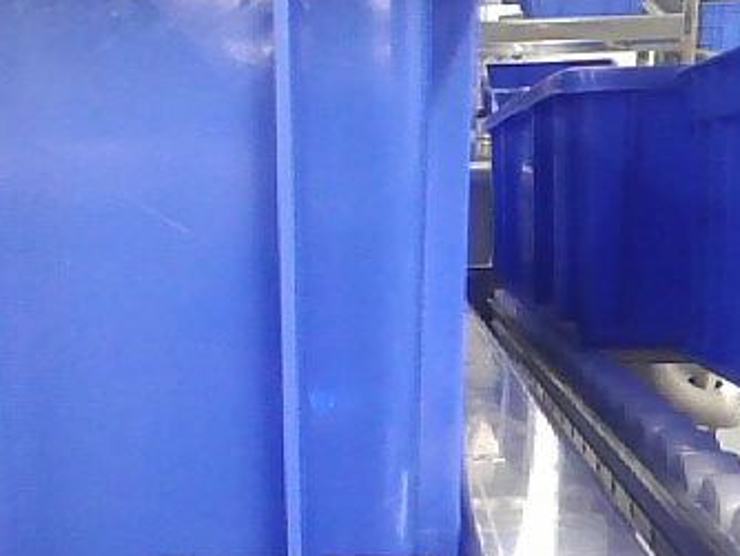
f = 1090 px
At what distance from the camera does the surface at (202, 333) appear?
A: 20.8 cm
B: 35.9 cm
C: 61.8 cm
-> A: 20.8 cm
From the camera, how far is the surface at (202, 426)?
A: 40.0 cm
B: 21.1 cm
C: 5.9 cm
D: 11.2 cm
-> B: 21.1 cm
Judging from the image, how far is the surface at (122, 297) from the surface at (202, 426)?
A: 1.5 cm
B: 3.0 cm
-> B: 3.0 cm
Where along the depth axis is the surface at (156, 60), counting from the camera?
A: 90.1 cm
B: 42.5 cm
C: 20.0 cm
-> C: 20.0 cm
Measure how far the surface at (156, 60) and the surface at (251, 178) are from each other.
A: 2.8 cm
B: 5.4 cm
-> A: 2.8 cm
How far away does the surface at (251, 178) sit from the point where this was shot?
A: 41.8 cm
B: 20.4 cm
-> B: 20.4 cm
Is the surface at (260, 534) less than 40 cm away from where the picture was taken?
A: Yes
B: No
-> A: Yes
